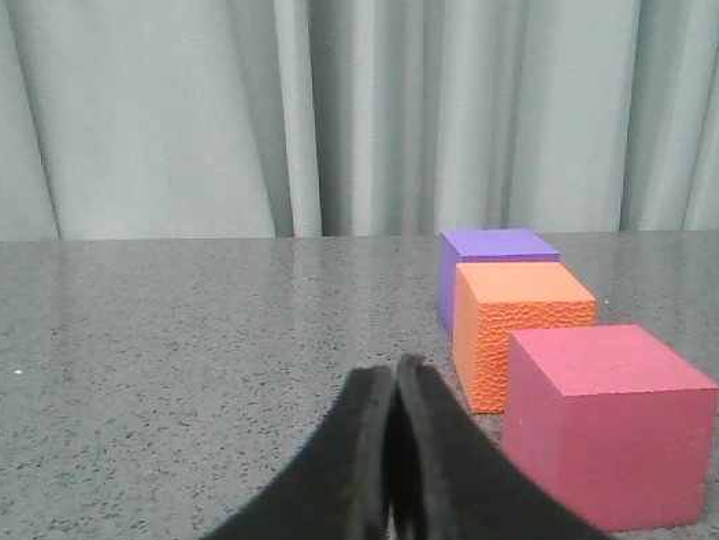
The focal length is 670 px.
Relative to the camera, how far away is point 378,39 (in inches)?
24.18

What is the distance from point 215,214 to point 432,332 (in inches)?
11.77

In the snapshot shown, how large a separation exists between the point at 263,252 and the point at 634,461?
0.42 meters

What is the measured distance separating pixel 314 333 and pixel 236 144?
267 millimetres

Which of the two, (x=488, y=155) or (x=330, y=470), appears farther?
(x=488, y=155)

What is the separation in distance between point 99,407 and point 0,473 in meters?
0.06

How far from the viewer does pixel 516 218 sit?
704 mm

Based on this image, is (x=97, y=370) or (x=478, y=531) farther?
(x=97, y=370)

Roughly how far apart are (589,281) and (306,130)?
29.3 centimetres

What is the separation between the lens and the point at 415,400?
104mm

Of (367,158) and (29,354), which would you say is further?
(367,158)

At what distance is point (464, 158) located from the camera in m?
0.65

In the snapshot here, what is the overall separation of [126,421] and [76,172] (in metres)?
0.37

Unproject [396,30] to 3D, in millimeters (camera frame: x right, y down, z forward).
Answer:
(35, -226, 631)

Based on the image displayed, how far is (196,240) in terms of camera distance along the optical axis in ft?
2.12

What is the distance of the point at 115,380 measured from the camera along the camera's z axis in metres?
0.37

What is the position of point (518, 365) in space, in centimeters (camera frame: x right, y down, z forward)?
(6.6, 4.0, 27.8)

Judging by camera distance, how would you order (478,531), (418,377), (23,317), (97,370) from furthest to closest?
(23,317)
(97,370)
(418,377)
(478,531)

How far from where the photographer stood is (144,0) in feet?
1.93

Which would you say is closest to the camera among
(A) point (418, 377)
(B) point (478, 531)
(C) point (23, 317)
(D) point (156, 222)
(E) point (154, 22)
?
(B) point (478, 531)

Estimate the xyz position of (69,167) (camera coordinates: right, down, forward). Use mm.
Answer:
(-265, -94, 630)

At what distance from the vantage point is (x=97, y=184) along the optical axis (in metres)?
0.64

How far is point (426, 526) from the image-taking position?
0.08 m
